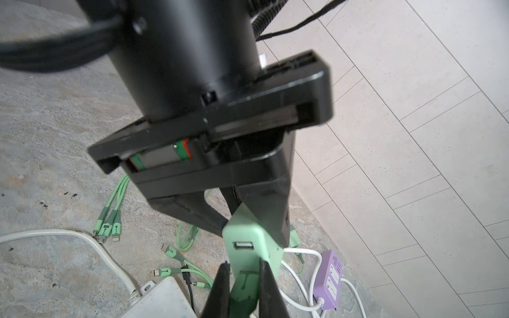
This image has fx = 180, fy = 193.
Question: Would a stick that only spans the distance from the camera to the white power strip at 162,300 be long enough to touch the plug at 244,286 from the camera?
Answer: Yes

Question: If the aim is to nudge the plug at 244,286 so it ends up further from the white power strip at 162,300, should the gripper contact the plug at 244,286 on its right or left side from the camera's perspective?
Answer: Left

Question: So that the arms' paths don't cross, which object should the right-hand arm in the image handle, the white power strip at 162,300 or the plug at 244,286?
Answer: The plug

